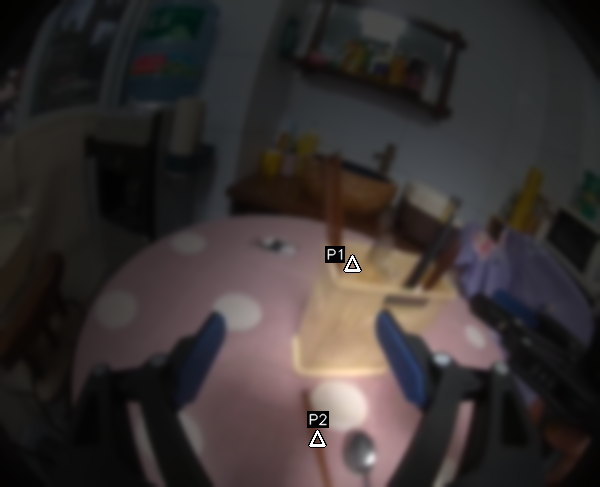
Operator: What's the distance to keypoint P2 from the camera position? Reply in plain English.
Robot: Depth: 180 millimetres.
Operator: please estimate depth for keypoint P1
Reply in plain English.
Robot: 241 millimetres or so.
